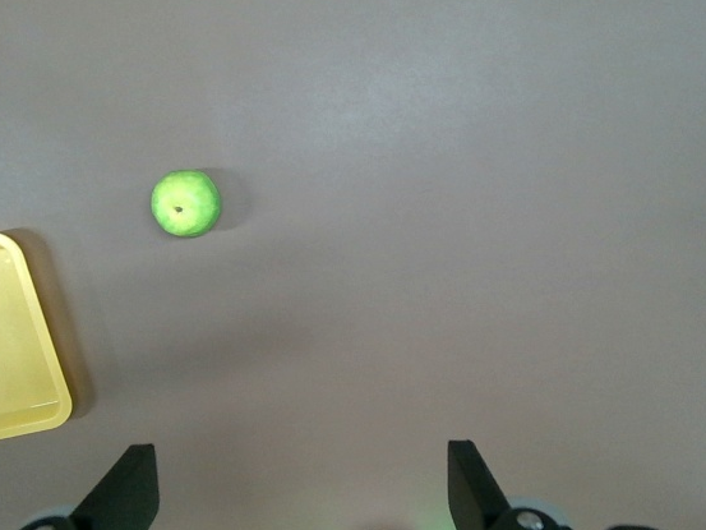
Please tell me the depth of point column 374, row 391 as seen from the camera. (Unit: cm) About 68.7 centimeters.
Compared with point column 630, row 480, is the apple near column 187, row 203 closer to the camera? yes
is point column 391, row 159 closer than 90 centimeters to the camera yes
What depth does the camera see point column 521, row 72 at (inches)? I'd say 24.3 inches.
